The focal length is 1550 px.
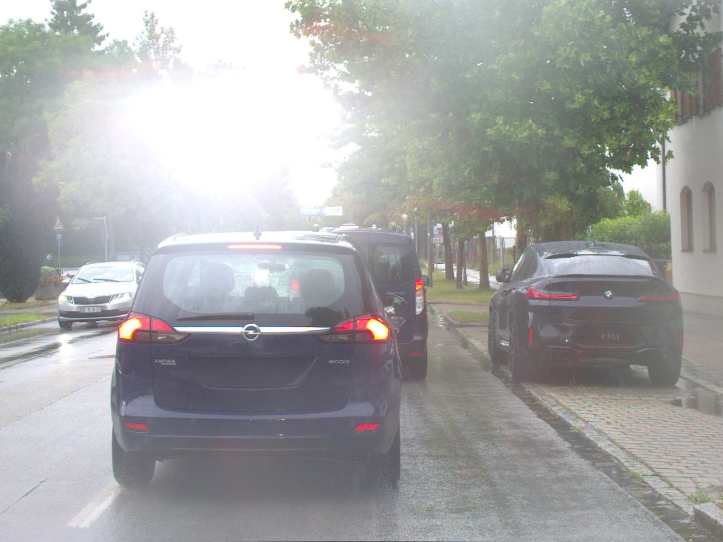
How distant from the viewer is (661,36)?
3002 centimetres

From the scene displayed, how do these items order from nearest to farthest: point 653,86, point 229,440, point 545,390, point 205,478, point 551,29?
point 229,440 < point 205,478 < point 545,390 < point 653,86 < point 551,29

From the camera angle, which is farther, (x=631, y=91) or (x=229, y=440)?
(x=631, y=91)

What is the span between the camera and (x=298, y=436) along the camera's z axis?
8.89 m

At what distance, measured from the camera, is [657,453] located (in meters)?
11.8

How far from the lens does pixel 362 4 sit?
2849 cm

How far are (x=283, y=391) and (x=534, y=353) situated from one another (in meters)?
8.63

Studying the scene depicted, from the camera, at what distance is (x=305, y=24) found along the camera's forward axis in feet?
102

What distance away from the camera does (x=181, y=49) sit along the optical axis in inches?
2227

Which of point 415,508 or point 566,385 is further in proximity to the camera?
point 566,385

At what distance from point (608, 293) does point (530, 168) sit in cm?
1438

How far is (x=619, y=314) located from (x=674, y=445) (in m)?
4.64

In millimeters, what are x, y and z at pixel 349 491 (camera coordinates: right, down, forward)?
(-68, 1249, 8844)

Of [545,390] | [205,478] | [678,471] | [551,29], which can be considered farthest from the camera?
[551,29]

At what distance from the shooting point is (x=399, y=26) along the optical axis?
106 feet

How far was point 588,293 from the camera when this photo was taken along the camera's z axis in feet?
55.7

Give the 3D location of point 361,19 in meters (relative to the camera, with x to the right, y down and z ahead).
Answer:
(0.00, -4.61, 28.54)

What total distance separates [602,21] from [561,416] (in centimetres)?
1417

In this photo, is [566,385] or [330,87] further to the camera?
[330,87]

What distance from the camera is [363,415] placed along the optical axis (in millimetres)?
8994

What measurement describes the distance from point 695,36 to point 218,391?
23.5 m

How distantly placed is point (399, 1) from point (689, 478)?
22865 mm

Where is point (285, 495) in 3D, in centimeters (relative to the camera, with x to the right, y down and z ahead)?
(-43, 129, 892)
